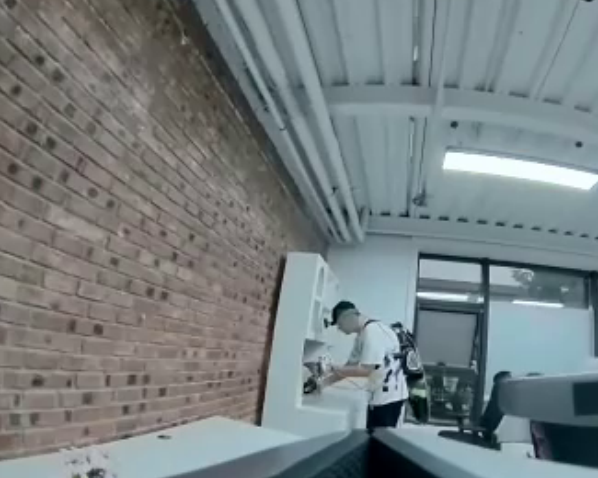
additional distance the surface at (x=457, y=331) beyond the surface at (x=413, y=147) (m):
0.67
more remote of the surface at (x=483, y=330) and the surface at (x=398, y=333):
surface at (x=483, y=330)
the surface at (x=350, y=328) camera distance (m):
2.03
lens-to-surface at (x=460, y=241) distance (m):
2.96
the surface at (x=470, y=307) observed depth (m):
2.85
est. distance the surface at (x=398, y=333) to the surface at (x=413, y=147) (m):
1.55
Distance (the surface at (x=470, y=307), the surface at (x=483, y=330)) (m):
0.31
